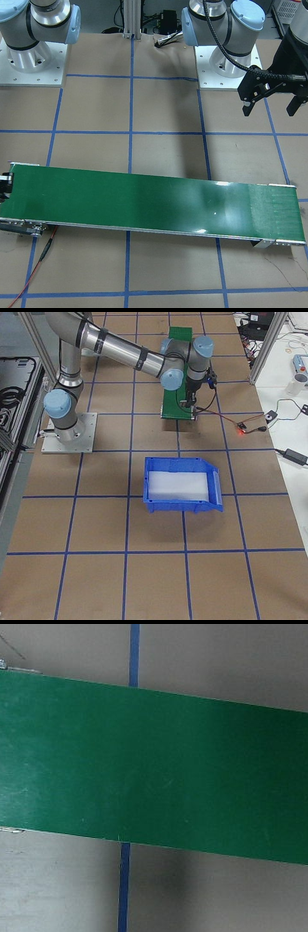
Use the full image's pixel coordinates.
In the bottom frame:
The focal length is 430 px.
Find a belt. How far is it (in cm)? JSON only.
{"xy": [150, 762], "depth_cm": 42.3}
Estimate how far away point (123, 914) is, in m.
0.50
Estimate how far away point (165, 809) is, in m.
0.42
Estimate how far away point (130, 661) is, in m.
0.48
